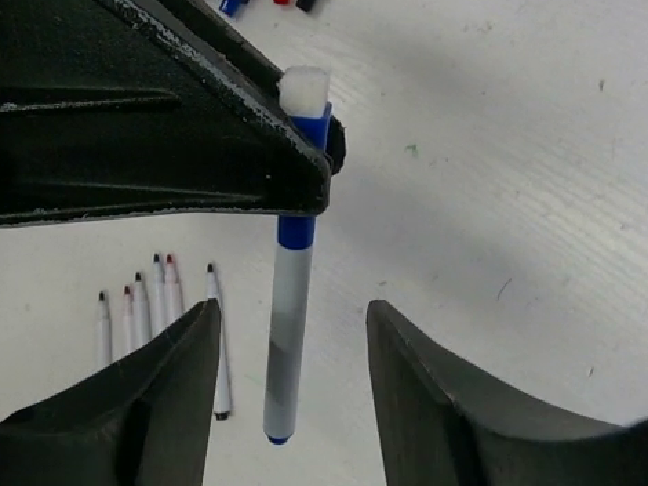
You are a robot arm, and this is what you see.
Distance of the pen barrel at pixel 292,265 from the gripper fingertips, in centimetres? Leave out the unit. 2.4
